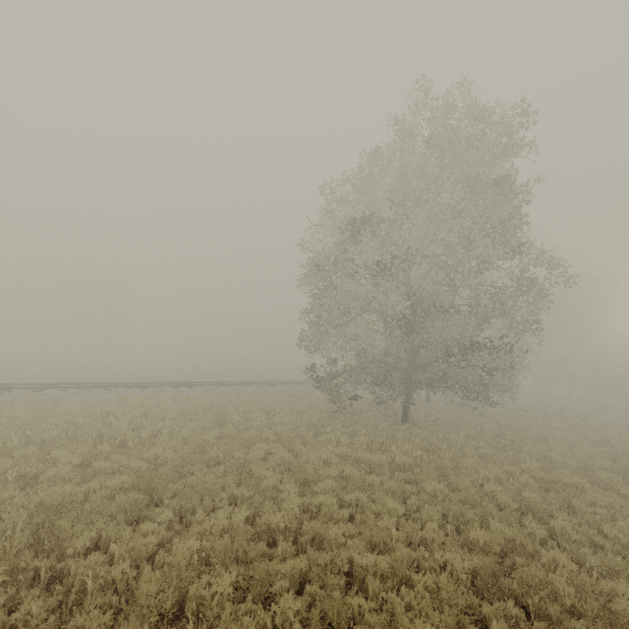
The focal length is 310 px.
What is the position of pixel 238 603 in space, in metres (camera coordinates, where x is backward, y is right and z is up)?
(-5.15, -1.25, -4.74)

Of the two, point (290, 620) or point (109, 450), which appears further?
point (109, 450)

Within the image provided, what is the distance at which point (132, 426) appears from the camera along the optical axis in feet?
44.3

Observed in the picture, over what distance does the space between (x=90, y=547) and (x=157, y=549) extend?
1.18m

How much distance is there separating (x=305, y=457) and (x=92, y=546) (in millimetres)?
6136

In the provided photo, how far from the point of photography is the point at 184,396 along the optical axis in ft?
70.1

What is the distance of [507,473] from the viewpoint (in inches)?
460

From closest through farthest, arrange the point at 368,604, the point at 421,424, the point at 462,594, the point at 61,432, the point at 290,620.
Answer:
the point at 290,620
the point at 368,604
the point at 462,594
the point at 61,432
the point at 421,424

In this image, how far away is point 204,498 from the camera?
7789 millimetres

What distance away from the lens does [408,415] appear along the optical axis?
18062 mm

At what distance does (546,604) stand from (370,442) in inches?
314

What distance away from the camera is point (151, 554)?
6164mm

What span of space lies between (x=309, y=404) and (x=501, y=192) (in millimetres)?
16720

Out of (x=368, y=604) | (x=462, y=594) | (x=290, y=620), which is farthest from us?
(x=462, y=594)

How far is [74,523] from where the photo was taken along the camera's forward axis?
580 centimetres

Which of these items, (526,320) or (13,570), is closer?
(13,570)

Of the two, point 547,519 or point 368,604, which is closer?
point 368,604

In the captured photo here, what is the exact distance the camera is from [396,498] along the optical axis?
29.2 feet

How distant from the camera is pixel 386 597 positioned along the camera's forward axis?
521cm
